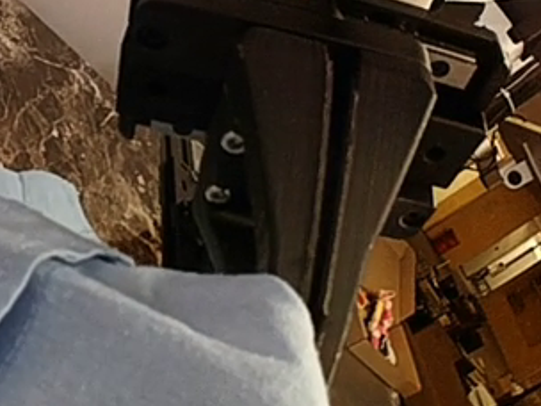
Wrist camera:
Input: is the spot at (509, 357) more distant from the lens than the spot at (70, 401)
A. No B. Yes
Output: B
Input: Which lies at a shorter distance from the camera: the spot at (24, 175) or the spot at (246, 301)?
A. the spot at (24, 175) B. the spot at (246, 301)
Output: B
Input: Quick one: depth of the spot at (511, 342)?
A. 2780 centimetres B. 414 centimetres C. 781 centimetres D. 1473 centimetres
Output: B
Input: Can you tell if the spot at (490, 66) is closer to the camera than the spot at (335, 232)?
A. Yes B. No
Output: B
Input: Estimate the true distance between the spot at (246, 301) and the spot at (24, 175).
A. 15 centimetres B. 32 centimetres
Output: B
